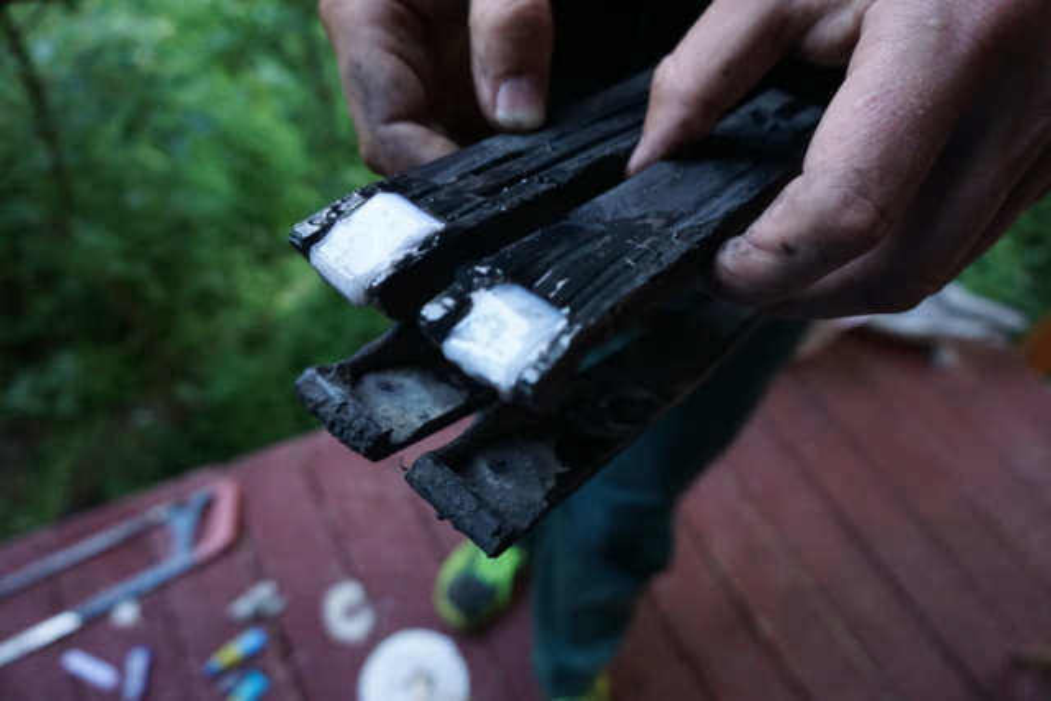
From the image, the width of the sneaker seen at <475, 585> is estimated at 110 millimetres.
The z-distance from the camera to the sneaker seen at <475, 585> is 940 millimetres.
